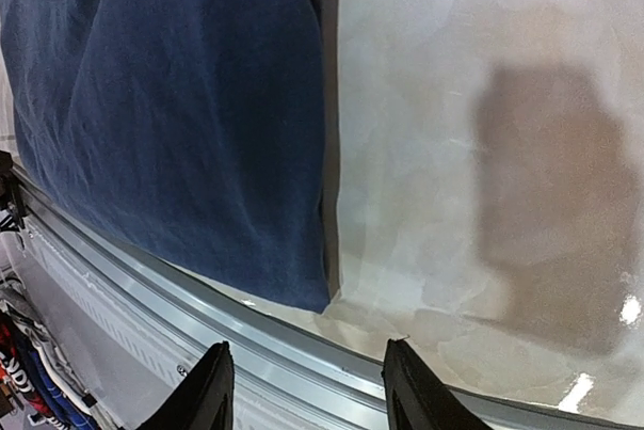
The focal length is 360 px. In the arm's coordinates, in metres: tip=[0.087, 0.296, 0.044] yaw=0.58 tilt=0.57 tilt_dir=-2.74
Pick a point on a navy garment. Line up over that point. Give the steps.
Navy garment: pixel (161, 46)
Going straight down, the gripper lands at: (361, 294)
Gap right in the image ≈ -0.073 m
Gap up in the image ≈ 0.085 m
Image right, in the arm's axes = (cos(yaw), sin(yaw)) = (cos(0.58), sin(0.58)) = (0.836, 0.548)
Image up, in the arm's axes = (-sin(yaw), cos(yaw)) = (-0.548, 0.836)
Move = gap right × image right + gap up × image up = -0.073 × (0.836, 0.548) + 0.085 × (-0.548, 0.836) = (-0.108, 0.031) m
Target = tip + move = (0.087, 0.296) + (-0.108, 0.031) = (-0.021, 0.327) m
Length of the move = √((-0.108)² + 0.031²) = 0.112 m
Lined up already (within 0.02 m)? 0.112 ≥ 0.02, so no
